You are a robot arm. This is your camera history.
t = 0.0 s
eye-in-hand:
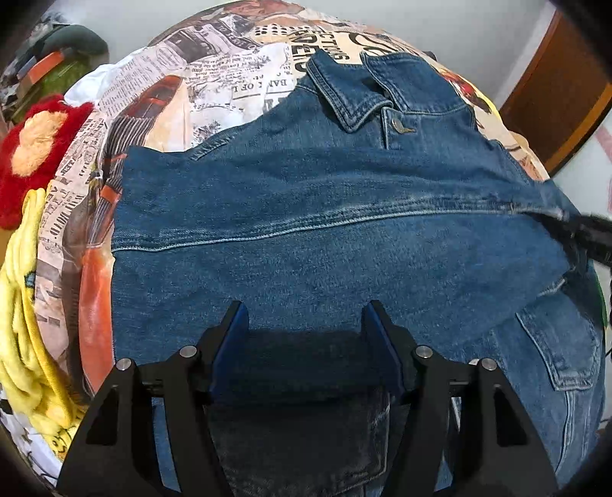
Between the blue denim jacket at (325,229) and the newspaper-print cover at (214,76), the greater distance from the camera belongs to the newspaper-print cover.
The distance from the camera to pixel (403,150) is 0.18 meters.
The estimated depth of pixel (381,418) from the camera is 0.09 meters.
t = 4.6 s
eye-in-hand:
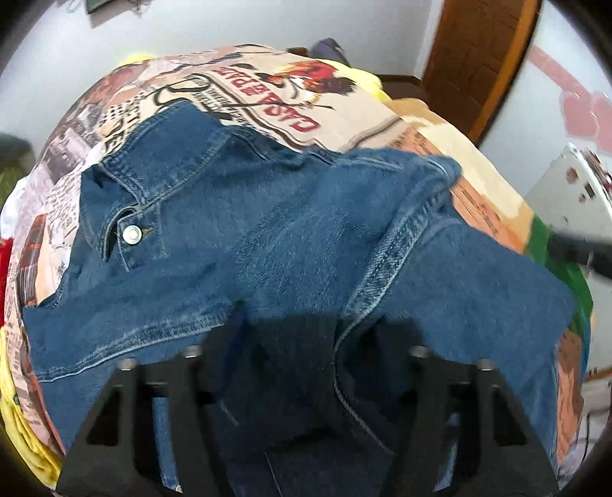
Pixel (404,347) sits 0.07 meters from the camera.
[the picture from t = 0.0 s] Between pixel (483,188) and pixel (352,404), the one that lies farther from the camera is pixel (483,188).
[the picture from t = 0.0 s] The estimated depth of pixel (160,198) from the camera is 0.16 meters.
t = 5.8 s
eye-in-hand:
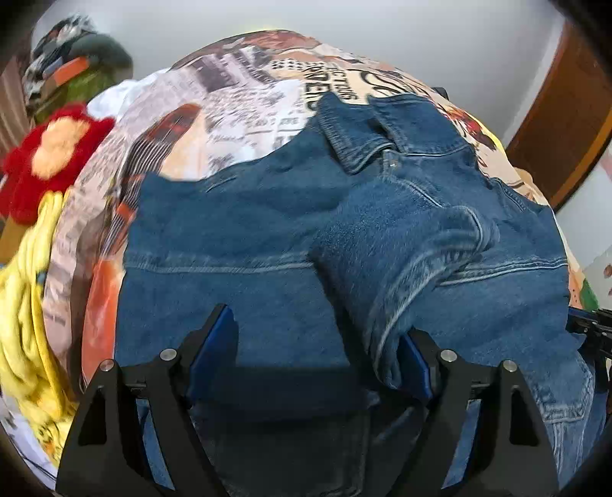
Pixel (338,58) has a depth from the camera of 0.43 meters.
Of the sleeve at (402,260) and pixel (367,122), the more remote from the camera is pixel (367,122).
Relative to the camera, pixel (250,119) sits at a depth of 0.26 meters.
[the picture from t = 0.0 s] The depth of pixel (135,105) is 0.19 meters.
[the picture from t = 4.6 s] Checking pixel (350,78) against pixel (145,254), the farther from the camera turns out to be pixel (350,78).
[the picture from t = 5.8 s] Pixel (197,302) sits 0.15 meters from the camera.
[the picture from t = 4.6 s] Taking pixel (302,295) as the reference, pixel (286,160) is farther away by 0.09 meters.
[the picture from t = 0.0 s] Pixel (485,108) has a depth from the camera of 0.31 meters.
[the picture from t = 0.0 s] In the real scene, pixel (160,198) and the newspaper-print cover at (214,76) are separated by 0.20 meters, point to point.
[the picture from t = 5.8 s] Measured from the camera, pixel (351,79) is 0.31 meters away.
